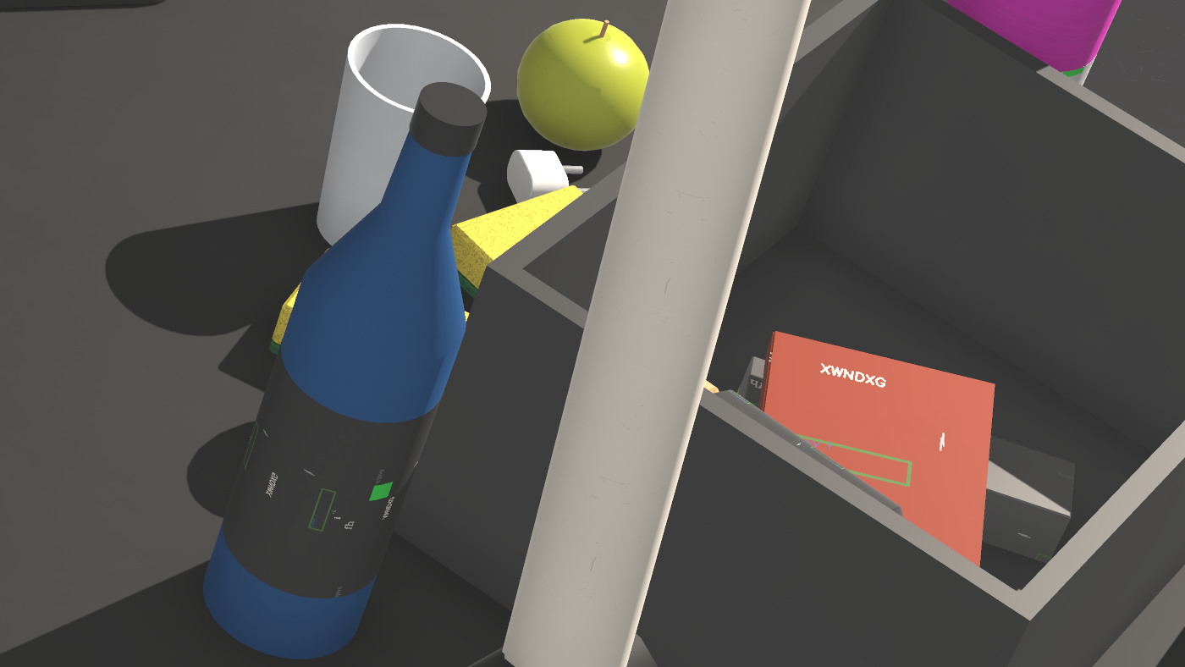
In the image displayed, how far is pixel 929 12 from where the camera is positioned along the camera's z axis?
7.254ft

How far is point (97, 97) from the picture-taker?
222.2 centimetres

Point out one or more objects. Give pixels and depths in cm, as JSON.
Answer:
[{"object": "plug", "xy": [537, 173], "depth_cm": 224.8}]

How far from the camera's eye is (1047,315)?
7.390 feet

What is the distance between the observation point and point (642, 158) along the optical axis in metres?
1.554

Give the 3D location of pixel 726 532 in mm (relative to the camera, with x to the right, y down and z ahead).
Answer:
(62, 91, 1918)

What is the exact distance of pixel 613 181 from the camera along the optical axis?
6.582 ft

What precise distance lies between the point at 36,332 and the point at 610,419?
536mm

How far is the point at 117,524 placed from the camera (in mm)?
1975

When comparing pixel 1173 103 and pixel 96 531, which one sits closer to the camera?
pixel 96 531

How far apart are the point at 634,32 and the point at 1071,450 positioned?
38.0 cm

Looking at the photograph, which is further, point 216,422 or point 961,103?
point 961,103

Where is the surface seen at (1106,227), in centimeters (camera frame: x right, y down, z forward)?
(27.2, -5.6, 220.9)

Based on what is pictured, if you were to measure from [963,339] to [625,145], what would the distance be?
8.65 inches

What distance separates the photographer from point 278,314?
2129 millimetres

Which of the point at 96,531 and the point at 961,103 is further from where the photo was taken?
the point at 961,103

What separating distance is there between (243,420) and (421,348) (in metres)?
0.250

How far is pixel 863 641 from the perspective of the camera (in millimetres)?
1902
